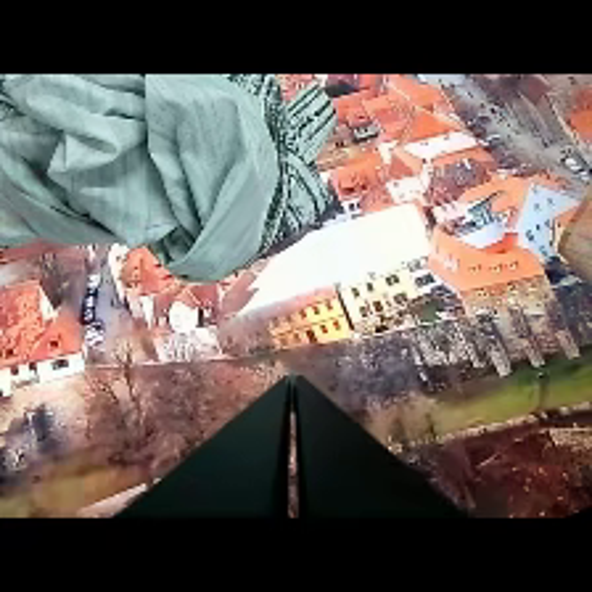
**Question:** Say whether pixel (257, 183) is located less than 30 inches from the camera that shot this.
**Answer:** yes

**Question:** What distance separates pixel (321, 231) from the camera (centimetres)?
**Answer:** It's roughly 52.4 centimetres from the lens.

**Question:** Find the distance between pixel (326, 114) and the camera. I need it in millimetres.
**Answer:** Roughly 568 millimetres from the viewpoint.

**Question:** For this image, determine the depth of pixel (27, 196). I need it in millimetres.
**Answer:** 503 millimetres from the camera.

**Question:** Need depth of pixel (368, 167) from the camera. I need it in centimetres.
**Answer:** The depth is 54.3 centimetres.

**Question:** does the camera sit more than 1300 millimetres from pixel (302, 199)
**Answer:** no

